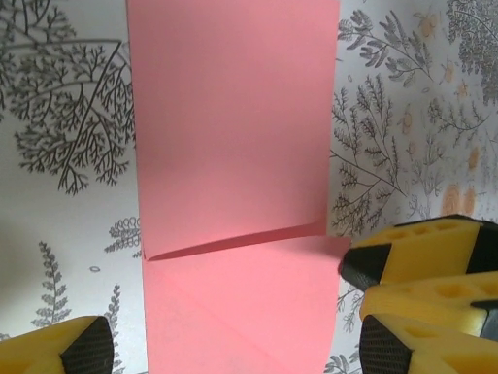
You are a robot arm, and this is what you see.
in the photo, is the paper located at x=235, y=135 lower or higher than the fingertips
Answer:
Higher.
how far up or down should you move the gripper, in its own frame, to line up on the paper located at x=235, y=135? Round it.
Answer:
Up by 0.03 m.
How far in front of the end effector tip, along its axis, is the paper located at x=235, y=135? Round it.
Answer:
0.07 m.
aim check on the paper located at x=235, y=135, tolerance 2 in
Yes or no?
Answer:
Yes.
